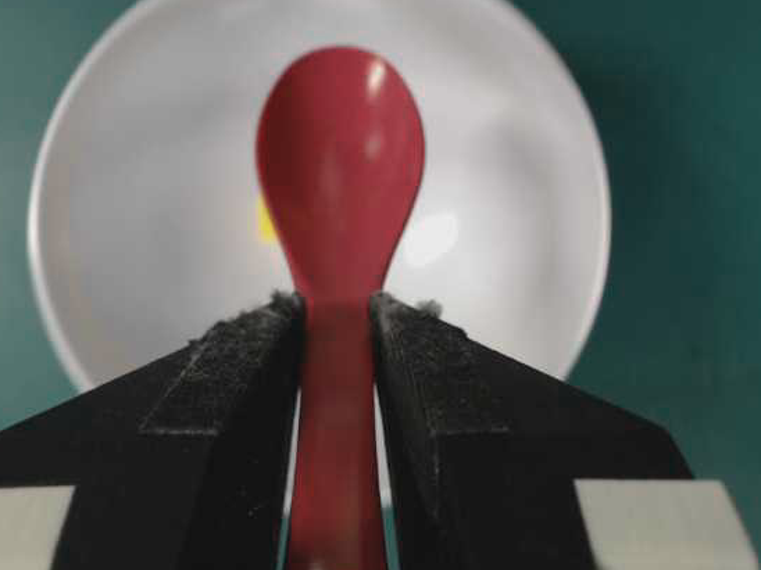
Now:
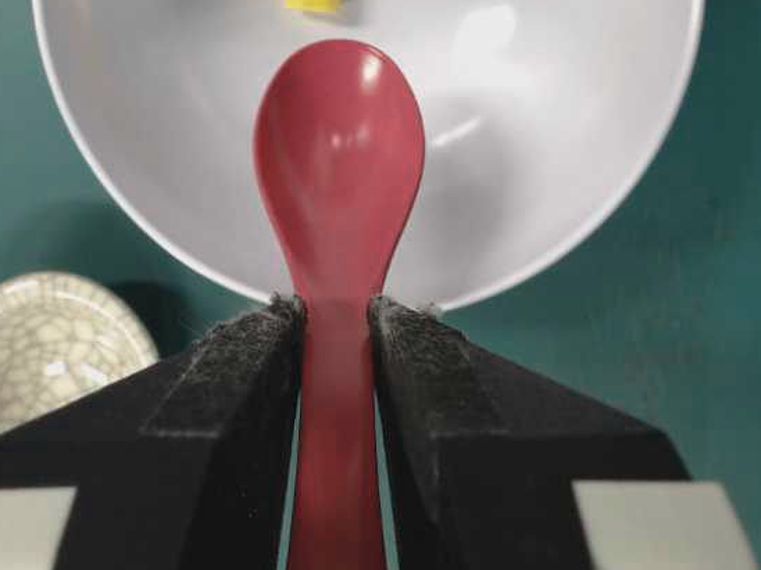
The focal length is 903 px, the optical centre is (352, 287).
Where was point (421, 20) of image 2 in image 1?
hidden
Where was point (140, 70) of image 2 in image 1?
[137, 315]
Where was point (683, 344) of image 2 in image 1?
hidden
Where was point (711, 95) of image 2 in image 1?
[668, 258]
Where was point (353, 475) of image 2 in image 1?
moved
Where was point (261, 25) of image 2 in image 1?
[245, 260]
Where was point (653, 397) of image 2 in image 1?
hidden
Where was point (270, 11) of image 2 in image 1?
[251, 247]
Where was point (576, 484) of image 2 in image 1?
on the gripper
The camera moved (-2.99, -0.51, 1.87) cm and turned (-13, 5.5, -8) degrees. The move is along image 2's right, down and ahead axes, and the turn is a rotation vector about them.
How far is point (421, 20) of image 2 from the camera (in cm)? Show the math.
In image 1: hidden, so can't triangulate
Depth ≈ 26.2 cm
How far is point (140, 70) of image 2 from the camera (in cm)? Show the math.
In image 1: (137, 315)
Lens distortion: small
Without the rotation = (137, 315) rotated by (13, -5.5, 8) degrees = (50, 68)
Parallax in x = 50 - 140 = -90 px
Pixels from centre = 50 - 352 = -302 px
Depth = (focal length * move right - pixels from centre * move ahead) / parallax = (903 * (-2.99) - (-302) * 1.87) / (-90) = (-2699.97 - (-564.74)) / (-90) = -2135.23 / (-90) = 23.7 cm
